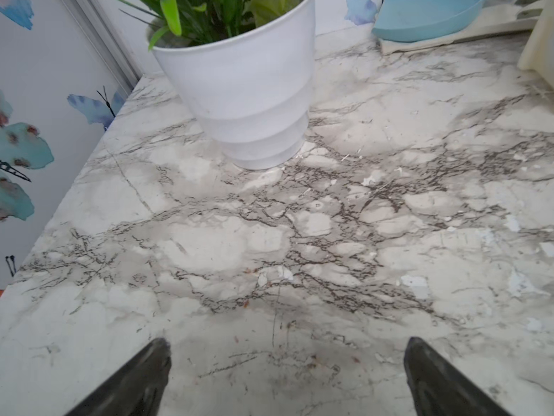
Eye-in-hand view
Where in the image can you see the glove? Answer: The camera can't see the glove from here.
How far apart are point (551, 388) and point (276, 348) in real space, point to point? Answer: 141 mm.
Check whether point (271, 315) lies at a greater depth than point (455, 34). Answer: No.
